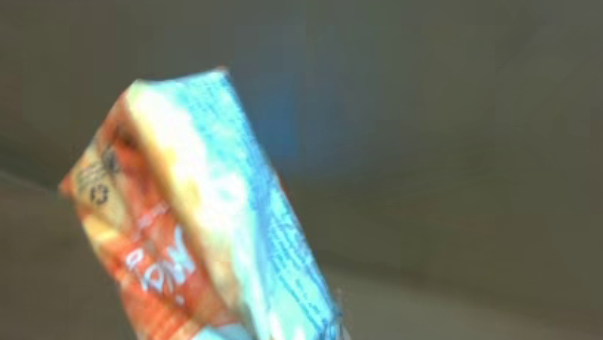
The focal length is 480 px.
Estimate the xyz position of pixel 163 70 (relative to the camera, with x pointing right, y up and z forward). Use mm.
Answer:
(-111, 80, 389)

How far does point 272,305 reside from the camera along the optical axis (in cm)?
8.9

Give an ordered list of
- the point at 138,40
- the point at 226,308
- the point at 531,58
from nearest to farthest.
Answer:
the point at 226,308, the point at 531,58, the point at 138,40

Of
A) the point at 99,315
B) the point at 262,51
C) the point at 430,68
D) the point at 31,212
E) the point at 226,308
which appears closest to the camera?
the point at 226,308

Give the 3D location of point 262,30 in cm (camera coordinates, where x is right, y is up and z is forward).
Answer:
(-2.7, 9.5, 33.3)

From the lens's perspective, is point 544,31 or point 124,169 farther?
point 544,31

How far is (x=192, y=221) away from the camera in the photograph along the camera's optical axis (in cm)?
9.1

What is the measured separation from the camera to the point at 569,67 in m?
0.29

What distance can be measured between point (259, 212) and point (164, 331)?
3.4 cm

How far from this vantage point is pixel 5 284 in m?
0.48

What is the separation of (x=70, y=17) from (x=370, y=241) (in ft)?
1.06

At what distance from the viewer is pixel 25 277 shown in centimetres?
48.3

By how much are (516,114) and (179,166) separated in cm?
28.7

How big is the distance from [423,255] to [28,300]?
1.279 ft

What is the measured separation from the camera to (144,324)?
104mm

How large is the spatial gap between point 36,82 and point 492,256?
45.2 centimetres

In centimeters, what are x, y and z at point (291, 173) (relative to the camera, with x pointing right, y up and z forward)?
(-0.8, -0.4, 42.9)

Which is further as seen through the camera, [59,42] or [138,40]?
[59,42]

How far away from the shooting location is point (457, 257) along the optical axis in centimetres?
44.7

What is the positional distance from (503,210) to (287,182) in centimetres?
18.6

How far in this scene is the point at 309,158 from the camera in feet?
1.35

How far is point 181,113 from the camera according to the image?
3.95 inches

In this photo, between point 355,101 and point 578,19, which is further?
point 355,101
